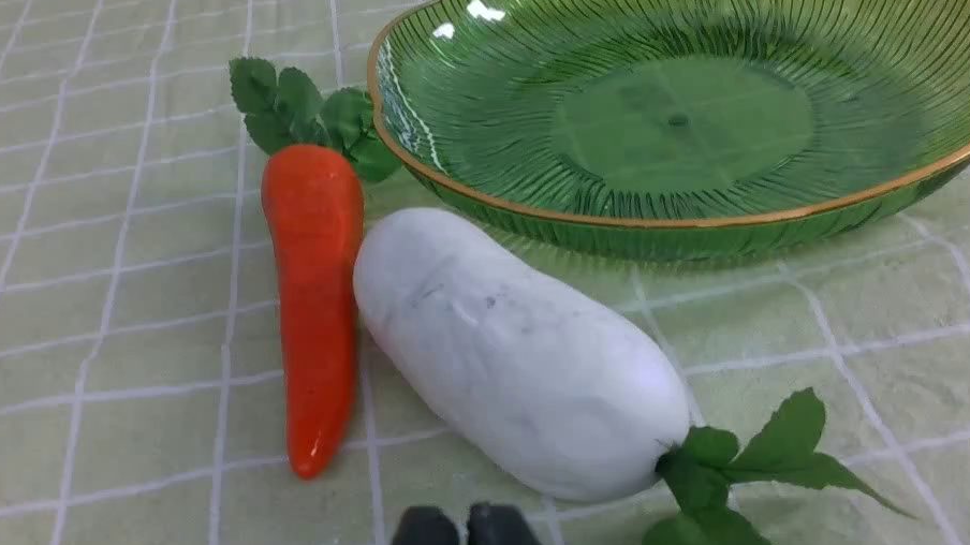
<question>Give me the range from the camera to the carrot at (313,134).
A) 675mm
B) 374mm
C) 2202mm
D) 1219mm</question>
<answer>B</answer>
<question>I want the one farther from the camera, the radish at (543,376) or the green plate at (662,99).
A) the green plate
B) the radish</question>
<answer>A</answer>
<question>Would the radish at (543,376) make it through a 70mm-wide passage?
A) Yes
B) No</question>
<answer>A</answer>
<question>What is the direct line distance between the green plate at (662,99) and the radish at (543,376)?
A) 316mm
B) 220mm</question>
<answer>B</answer>
